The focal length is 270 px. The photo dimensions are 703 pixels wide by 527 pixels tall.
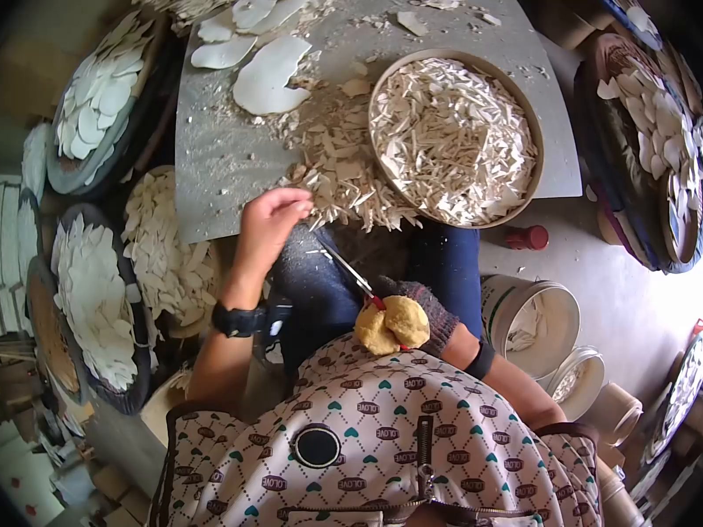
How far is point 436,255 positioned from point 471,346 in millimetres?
191

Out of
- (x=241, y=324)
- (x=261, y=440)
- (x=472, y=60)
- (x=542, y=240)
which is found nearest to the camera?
(x=261, y=440)

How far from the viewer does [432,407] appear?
202 mm

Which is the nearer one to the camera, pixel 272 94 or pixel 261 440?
pixel 261 440

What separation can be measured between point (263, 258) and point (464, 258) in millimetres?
327

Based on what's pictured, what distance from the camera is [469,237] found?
0.454 metres

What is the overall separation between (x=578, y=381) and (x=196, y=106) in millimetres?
1361

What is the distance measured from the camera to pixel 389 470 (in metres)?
0.158

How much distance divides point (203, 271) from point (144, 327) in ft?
1.197

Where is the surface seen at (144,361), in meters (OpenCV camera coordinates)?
(-0.761, 0.371, 0.741)

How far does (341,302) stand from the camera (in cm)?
47.9

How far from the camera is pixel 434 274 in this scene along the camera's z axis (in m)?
0.459

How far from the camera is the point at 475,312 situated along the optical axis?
449 mm

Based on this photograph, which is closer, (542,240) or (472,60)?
(472,60)

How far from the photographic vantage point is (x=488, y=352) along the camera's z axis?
0.306 m

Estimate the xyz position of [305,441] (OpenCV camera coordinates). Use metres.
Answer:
(-0.034, 0.134, 0.170)

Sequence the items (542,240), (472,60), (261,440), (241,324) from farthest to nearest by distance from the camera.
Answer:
(542,240) → (472,60) → (241,324) → (261,440)

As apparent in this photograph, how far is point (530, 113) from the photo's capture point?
0.349 metres

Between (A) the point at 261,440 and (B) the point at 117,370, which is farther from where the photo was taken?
(B) the point at 117,370

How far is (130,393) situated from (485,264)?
1.576m

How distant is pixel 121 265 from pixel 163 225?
0.258 meters

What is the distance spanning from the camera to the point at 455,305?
439 millimetres

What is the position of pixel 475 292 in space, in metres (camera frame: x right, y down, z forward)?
(0.223, 0.053, 0.451)
